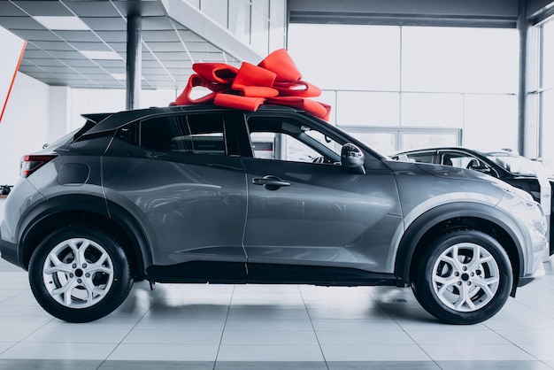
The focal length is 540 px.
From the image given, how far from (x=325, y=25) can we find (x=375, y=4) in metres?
1.63

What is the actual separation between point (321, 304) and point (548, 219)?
2997mm

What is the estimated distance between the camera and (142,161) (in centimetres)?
365

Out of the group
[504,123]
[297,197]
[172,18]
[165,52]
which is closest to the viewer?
[297,197]

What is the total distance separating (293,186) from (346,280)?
72cm

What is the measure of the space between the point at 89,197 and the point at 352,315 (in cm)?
205

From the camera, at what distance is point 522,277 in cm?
373

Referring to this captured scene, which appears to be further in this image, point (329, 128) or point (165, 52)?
point (165, 52)

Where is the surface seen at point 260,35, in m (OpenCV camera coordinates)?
(-0.42, -3.81, 13.89)

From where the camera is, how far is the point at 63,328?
3.55m

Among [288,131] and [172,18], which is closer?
[288,131]

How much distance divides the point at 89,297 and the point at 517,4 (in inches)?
667

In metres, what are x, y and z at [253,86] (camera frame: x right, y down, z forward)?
(-0.17, -0.70, 3.88)

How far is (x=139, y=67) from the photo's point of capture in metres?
10.2

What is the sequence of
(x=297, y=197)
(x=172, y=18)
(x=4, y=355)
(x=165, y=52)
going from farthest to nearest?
(x=165, y=52) → (x=172, y=18) → (x=297, y=197) → (x=4, y=355)

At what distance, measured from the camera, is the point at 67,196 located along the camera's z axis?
11.9 ft

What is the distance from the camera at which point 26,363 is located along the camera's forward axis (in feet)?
9.32

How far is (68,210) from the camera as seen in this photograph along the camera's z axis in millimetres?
3611

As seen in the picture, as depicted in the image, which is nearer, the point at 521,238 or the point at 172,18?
the point at 521,238

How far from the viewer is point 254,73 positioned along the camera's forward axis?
12.6 ft

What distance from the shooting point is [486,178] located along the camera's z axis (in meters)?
3.76

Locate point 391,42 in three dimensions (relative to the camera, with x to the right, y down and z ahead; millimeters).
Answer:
(3424, -4244, 16250)

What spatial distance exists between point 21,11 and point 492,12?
1332 centimetres
